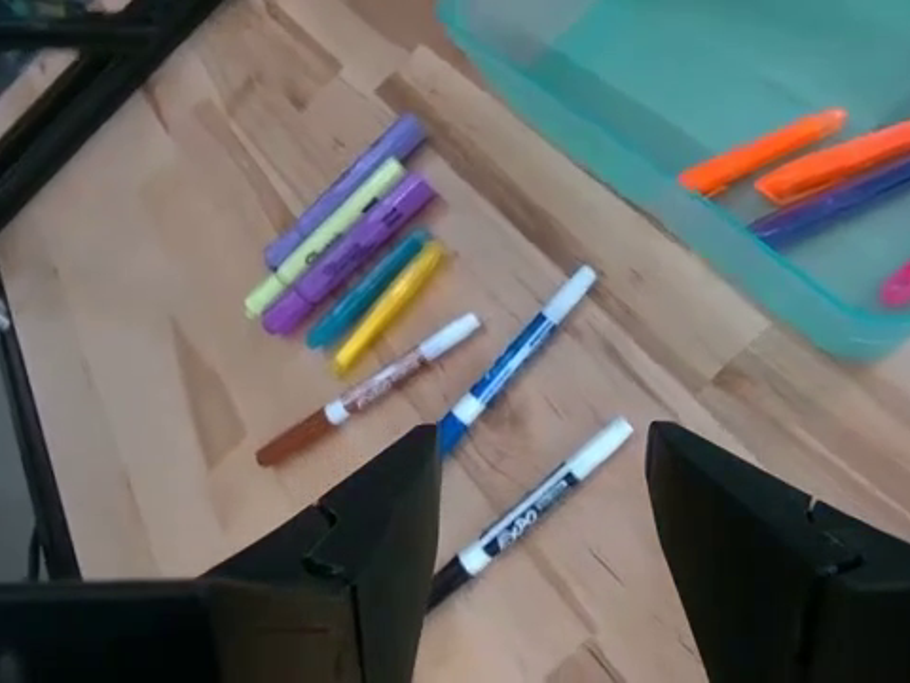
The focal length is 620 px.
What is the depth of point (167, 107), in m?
0.477
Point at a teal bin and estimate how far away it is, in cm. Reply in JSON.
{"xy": [647, 82], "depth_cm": 30.9}
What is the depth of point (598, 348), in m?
0.272
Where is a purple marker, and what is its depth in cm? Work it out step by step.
Pixel: (395, 145)
Opposite edges: (269, 267), (417, 123)
Span in the image = sqrt((417 - 269)^2 + (267 - 123)^2) = 206 px
Actual span: about 11.7 cm
Depth = focal length * actual span / span in the image = 620 * 11.7 / 206 = 35.2 cm
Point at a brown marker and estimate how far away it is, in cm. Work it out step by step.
Pixel: (399, 370)
Opposite edges: (261, 462), (478, 319)
Span in the image = sqrt((478 - 261)^2 + (462 - 319)^2) = 260 px
Actual span: about 13.4 cm
Depth = focal length * actual span / span in the image = 620 * 13.4 / 260 = 32.0 cm
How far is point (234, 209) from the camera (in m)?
0.403
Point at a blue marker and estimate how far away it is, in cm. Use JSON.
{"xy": [474, 401], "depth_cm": 27.6}
